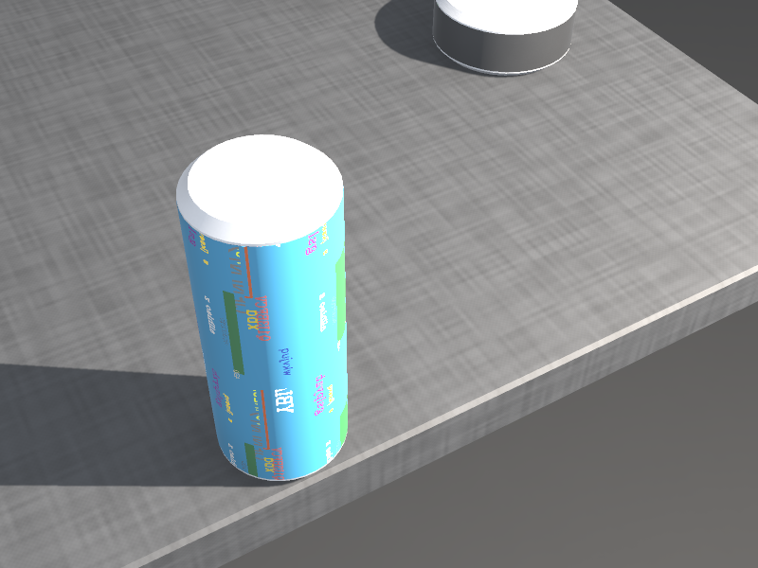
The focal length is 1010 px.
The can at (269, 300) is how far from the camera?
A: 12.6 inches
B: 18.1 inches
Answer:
A
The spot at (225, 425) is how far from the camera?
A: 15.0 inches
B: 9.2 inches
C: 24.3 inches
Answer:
A
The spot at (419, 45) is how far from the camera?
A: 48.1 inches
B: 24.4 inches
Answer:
B
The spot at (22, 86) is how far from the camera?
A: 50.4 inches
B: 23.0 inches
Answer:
B
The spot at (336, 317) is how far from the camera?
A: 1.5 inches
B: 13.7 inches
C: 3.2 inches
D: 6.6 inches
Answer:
B
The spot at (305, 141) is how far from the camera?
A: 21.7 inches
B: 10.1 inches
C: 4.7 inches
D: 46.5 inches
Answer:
A
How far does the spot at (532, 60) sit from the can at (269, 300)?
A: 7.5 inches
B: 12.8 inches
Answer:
B
